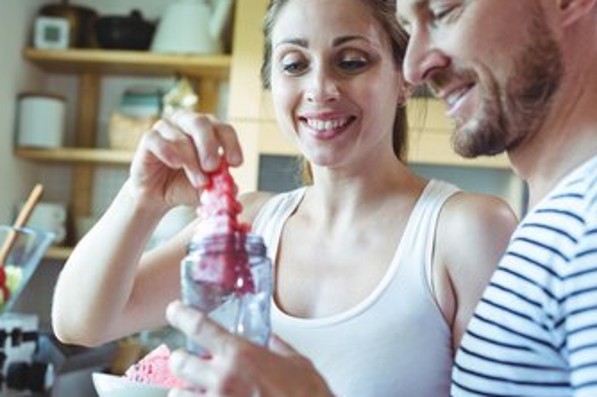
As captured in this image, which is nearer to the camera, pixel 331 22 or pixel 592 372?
pixel 592 372

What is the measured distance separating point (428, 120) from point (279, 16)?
140 centimetres

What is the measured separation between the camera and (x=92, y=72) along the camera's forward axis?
3.10m

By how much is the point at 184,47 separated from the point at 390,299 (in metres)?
1.85

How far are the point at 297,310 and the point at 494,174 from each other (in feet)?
5.28

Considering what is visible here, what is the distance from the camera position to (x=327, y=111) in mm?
1222

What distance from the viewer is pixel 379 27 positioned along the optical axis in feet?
4.13

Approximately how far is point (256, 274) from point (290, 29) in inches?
19.2

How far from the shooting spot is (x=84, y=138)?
310cm

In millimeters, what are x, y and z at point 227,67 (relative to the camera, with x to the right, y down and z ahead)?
(-201, -372, 2860)

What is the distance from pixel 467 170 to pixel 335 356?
167 centimetres

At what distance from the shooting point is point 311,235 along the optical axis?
1.30m

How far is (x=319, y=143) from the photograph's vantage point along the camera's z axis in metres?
1.24

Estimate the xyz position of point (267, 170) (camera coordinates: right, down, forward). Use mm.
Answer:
(-84, -74, 2703)

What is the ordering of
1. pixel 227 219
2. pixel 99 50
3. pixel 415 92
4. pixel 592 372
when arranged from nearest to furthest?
pixel 592 372, pixel 227 219, pixel 415 92, pixel 99 50

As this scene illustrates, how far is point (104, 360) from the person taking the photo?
2575 mm

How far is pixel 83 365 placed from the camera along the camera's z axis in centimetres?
236

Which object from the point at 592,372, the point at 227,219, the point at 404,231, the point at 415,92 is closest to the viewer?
the point at 592,372

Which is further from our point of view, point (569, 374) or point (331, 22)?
point (331, 22)

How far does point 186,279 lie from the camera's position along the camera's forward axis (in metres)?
0.86

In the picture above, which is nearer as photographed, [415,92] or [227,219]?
[227,219]

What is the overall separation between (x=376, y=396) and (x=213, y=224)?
14.8 inches

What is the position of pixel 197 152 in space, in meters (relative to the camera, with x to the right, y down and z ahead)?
(-0.10, -0.04, 0.98)
